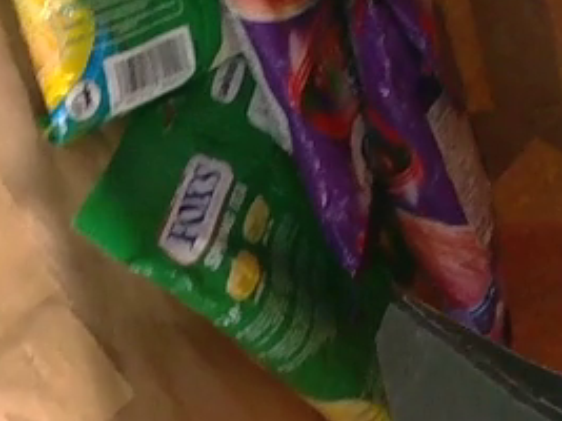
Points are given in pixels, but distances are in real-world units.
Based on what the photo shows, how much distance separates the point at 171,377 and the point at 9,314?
6.6 centimetres

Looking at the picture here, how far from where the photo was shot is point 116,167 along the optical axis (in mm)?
249

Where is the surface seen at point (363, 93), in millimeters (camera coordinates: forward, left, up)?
(297, -28, 41)

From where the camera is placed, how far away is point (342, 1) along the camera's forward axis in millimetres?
290

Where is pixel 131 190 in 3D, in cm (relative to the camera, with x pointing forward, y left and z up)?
(24.8, 4.6, 0.6)

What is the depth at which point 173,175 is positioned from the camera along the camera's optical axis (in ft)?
0.845

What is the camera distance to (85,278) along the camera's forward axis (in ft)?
0.856

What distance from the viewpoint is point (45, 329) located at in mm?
251

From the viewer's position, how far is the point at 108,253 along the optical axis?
242 millimetres

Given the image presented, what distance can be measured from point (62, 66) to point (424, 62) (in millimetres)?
131

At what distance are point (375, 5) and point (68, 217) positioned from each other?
0.416 ft

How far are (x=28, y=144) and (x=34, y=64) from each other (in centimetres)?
2.5

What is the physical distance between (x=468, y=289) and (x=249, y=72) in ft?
0.390

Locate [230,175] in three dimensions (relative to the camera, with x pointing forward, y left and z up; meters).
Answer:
(0.271, 0.017, 0.011)

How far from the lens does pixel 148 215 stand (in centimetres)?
24.8

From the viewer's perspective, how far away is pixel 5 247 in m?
0.244

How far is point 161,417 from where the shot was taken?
279mm
